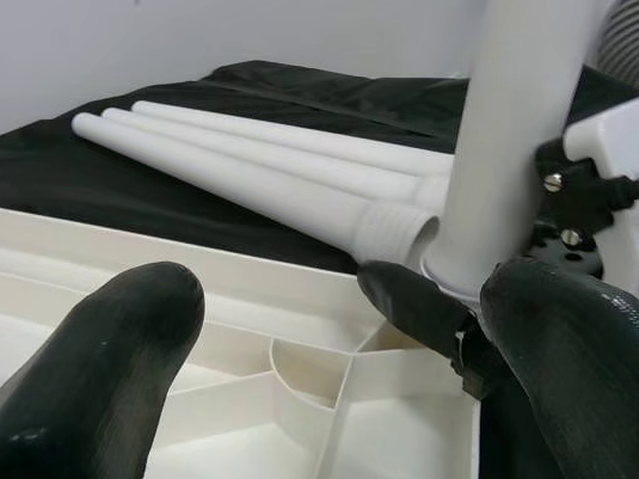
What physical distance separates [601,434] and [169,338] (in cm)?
6.7

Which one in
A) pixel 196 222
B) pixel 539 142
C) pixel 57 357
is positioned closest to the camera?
pixel 57 357

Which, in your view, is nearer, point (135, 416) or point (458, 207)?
point (135, 416)

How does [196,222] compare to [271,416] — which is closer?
[271,416]

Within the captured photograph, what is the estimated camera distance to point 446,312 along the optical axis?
164 mm

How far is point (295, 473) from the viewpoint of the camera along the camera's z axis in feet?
0.597

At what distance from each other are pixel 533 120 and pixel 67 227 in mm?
243

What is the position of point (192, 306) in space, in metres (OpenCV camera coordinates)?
(-0.025, 0.013, 0.094)

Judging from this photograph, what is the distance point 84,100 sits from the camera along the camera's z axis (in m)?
0.512

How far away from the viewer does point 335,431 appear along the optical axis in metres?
0.186

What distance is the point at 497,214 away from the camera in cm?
20.7

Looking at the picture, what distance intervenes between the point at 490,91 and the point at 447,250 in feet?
0.248

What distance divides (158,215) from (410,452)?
0.244 m

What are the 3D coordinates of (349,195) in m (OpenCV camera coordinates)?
(0.019, -0.028, 0.305)

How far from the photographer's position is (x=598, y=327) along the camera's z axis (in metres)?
0.071

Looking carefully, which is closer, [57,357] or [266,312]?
[57,357]

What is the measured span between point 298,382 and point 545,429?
126 mm

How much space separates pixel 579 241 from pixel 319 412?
11.6 cm

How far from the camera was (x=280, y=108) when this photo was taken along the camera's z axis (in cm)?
51.9

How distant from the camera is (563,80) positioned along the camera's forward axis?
180 millimetres

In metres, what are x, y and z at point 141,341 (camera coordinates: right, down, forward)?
(-0.027, 0.015, 0.072)

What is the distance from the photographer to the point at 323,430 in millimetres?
185

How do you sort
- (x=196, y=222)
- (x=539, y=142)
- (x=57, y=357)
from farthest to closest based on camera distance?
(x=196, y=222) → (x=539, y=142) → (x=57, y=357)
